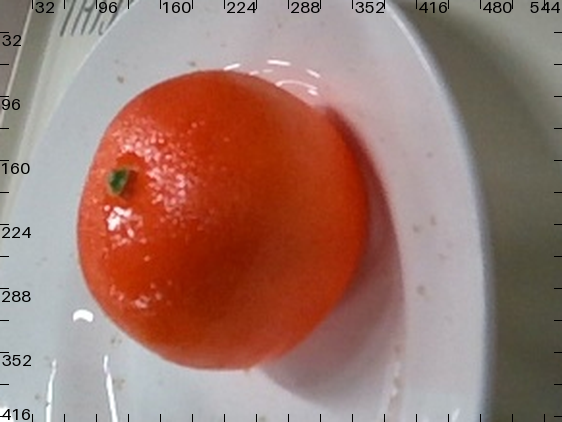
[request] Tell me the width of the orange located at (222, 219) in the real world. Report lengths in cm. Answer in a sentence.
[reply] The orange located at (222, 219) has a width of 6.9 centimetres.
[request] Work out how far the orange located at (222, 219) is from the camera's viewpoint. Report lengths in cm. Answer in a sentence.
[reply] The scene depth at the orange located at (222, 219) is 16.0 centimetres.
